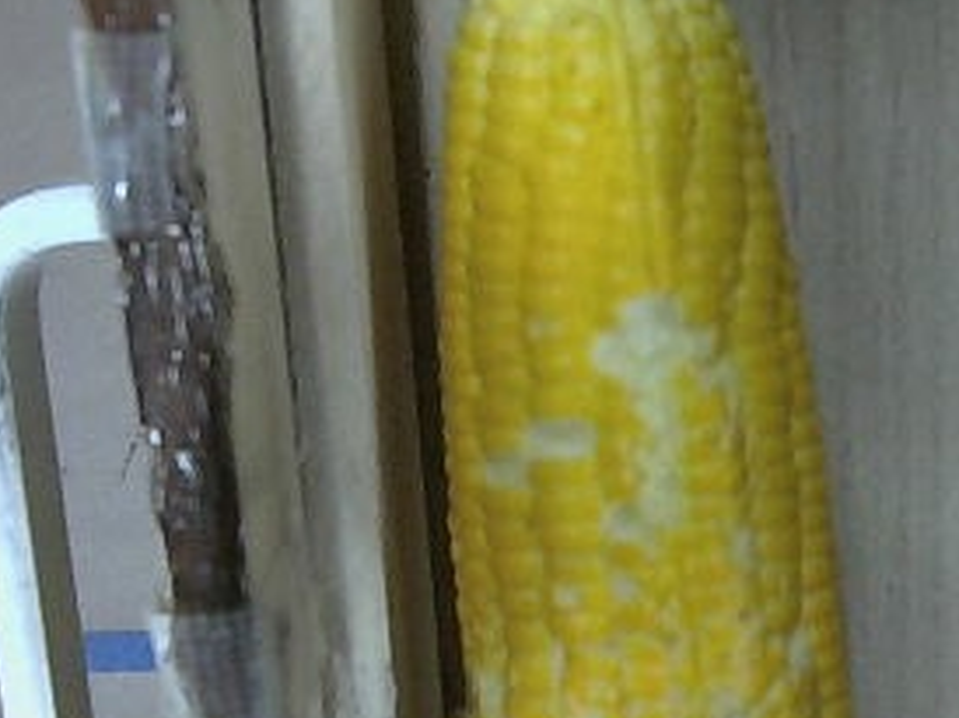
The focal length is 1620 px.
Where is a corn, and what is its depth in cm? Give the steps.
Position in the image: (642, 520)
Edge pixels: (449, 451), (815, 413)
Apparent span = √((815 - 449)² + (451 - 413)²) = 368 px
Real span ≈ 4.6 cm
Depth = focal length · real span / apparent span = 1620 · 4.6 / 368 = 20.2 cm
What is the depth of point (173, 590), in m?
0.180
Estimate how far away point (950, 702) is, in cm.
25.6
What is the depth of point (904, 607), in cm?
25.2
